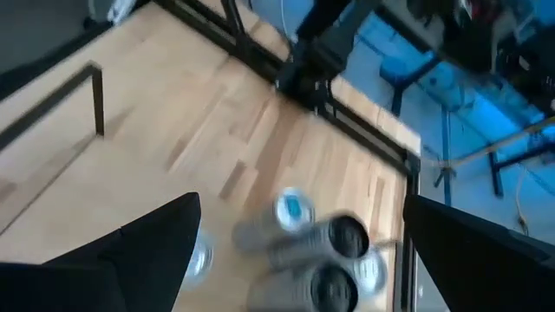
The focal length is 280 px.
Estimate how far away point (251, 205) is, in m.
0.484
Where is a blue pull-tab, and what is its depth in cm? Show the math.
Location: (291, 200)
Endpoints: (291, 195), (296, 220)
Apparent span = sqrt((296 - 291)^2 + (220 - 195)^2) = 25 px
True span: about 2.7 cm
Distance = focal length * true span / apparent span = 280 * 2.7 / 25 = 30.2 cm
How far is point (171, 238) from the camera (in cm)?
8.1
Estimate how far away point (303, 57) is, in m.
0.571
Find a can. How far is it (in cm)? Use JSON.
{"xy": [286, 217], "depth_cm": 29.9}
